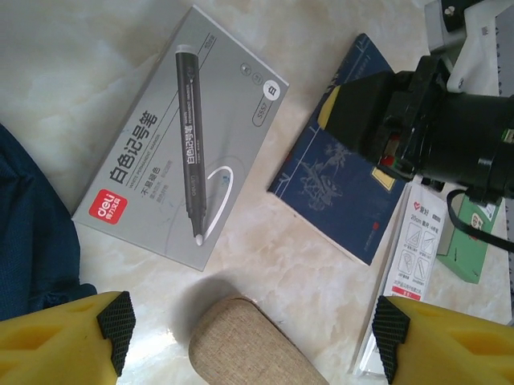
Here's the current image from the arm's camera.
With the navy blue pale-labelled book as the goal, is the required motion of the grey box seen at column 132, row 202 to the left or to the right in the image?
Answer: right
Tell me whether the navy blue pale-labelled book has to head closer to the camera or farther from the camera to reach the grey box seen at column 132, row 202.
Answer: closer
